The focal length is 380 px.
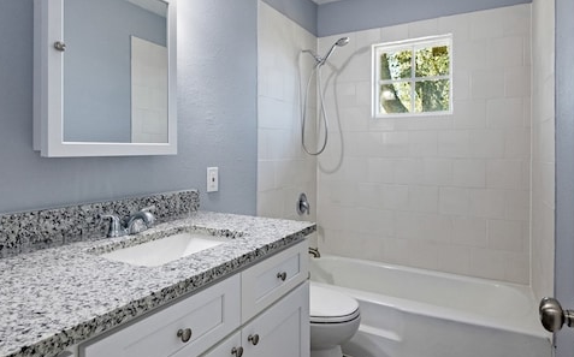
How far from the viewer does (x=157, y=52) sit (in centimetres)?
153

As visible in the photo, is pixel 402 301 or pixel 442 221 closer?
pixel 402 301

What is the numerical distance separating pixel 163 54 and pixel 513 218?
2285 millimetres

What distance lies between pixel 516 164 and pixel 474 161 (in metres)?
0.24

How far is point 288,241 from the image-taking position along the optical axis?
133 centimetres

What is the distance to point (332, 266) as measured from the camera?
2.96 metres

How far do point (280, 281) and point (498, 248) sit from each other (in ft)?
6.06

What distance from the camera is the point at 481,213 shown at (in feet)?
8.37

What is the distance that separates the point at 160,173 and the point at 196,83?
474 millimetres

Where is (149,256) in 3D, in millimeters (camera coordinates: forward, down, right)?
(1345, 272, -482)

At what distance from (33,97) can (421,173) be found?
2340 millimetres

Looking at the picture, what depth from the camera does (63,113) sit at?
1179 mm

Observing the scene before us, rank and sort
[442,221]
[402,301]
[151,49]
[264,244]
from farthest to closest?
[442,221], [402,301], [151,49], [264,244]

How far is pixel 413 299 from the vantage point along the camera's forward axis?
8.85ft

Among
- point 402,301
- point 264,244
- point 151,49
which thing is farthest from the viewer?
point 402,301

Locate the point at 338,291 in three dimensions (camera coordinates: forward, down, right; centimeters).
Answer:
(221, 64, 29)

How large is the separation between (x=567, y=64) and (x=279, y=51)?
1587mm

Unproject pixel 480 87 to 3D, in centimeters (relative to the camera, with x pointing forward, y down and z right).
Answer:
(249, -60, 127)

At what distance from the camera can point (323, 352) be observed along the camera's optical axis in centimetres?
194

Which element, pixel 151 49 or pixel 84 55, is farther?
pixel 151 49

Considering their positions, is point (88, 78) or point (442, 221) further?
point (442, 221)

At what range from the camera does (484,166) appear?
8.27 ft

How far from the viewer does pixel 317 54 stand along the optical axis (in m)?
3.01
